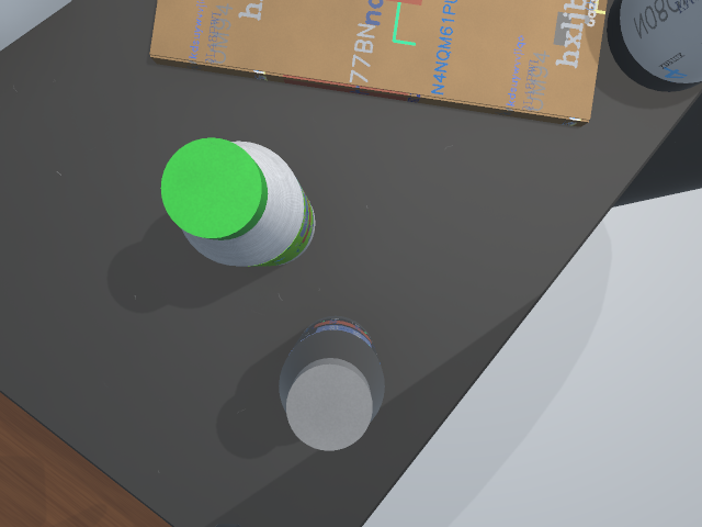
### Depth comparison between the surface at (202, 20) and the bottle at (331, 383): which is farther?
the surface at (202, 20)

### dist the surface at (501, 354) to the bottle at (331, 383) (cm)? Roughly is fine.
102 cm

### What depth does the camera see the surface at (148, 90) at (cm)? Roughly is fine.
30 cm

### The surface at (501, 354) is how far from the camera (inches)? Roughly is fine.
45 in

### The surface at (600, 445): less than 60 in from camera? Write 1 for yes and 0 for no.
1

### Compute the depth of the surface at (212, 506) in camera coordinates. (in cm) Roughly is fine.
30 cm

